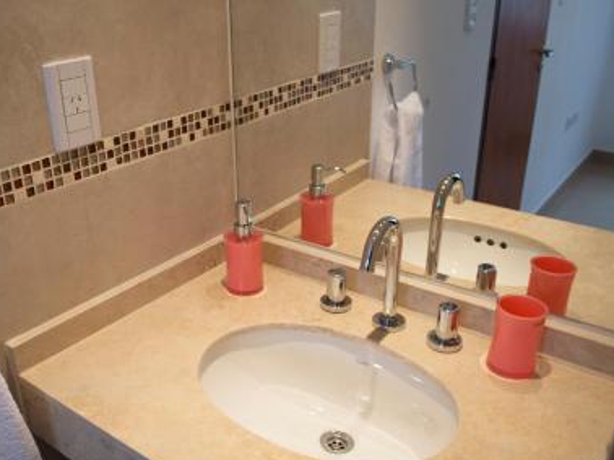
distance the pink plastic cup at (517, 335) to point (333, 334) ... 0.27 m.
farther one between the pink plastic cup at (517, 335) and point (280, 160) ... Point (280, 160).
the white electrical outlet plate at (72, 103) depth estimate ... 1.20 m.
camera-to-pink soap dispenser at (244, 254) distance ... 1.38 m.
